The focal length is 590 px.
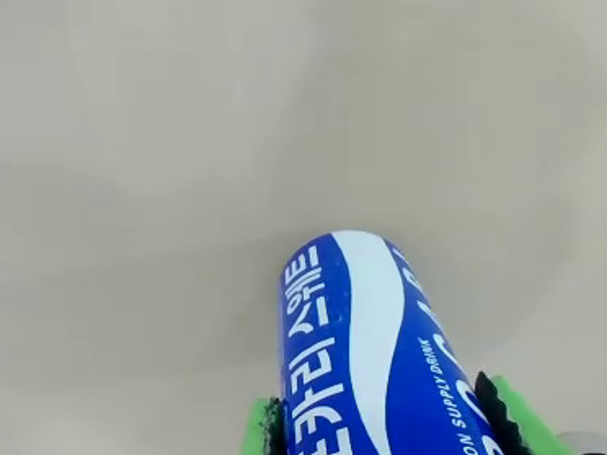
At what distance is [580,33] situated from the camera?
0.181 metres

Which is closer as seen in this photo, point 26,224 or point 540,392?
point 26,224

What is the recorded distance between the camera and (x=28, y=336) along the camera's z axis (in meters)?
0.227

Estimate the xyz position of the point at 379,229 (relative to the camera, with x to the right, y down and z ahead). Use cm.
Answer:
(2.7, 0.1, 21.0)

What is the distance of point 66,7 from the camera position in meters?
0.177

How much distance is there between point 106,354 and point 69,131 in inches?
3.64

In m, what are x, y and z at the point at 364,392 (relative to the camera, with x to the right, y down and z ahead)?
(0.013, 0.037, 0.128)

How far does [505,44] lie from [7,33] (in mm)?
169

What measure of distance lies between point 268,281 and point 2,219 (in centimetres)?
10.5

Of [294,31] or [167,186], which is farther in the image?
[167,186]

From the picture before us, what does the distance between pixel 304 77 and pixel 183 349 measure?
0.116 metres

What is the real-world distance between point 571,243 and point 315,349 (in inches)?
4.75

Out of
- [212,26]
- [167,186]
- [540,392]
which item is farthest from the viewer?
[540,392]

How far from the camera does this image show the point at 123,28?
181 mm

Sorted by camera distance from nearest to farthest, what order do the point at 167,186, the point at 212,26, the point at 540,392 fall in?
the point at 212,26 < the point at 167,186 < the point at 540,392

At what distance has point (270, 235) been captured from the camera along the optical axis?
0.690ft

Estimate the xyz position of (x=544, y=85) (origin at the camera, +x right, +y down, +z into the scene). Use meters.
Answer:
(0.082, -0.050, 0.189)

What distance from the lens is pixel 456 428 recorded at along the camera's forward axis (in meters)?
0.116

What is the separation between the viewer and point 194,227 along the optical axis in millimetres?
209

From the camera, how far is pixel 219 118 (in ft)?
0.635

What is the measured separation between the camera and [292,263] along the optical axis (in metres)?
0.206

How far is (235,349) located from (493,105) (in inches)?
5.27

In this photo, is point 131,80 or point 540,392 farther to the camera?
point 540,392
